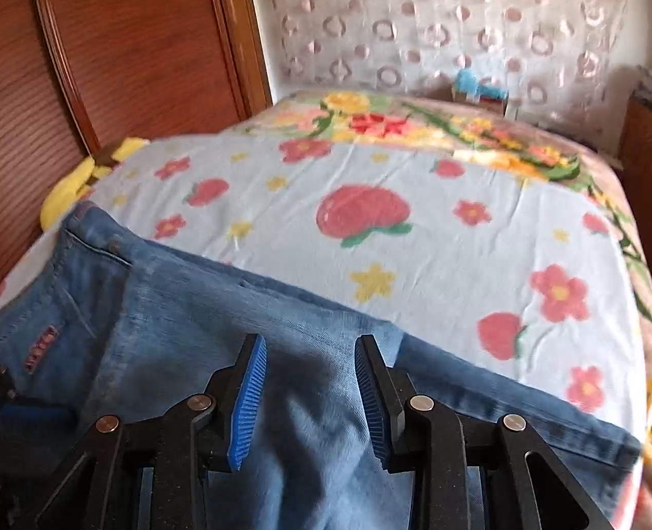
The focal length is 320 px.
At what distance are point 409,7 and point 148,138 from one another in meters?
1.523

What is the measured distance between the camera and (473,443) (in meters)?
0.069

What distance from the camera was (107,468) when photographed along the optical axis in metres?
0.049

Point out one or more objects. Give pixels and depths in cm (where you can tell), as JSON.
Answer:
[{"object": "yellow plush toy", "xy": [72, 186], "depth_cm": 51.8}, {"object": "floral sheet", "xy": [415, 243]}, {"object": "folded leg", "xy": [220, 324]}, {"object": "wooden wardrobe", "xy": [57, 69]}]

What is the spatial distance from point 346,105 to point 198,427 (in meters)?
1.282

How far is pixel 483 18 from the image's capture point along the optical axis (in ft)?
3.863

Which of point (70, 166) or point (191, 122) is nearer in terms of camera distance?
point (70, 166)

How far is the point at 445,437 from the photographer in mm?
67

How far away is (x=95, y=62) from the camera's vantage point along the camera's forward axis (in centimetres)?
56.9

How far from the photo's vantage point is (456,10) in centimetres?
121.2

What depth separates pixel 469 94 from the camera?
141.1 cm

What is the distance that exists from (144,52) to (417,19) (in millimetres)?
1436

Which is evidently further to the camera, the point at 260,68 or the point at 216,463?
the point at 260,68

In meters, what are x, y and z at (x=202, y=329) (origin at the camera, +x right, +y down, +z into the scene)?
(-0.063, 0.033, 0.153)

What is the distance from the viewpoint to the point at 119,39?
0.602 m

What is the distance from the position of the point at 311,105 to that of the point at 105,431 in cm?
130.6

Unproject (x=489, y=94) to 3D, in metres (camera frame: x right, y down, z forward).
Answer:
(0.890, -0.904, 1.379)

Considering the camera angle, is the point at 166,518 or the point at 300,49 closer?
the point at 166,518
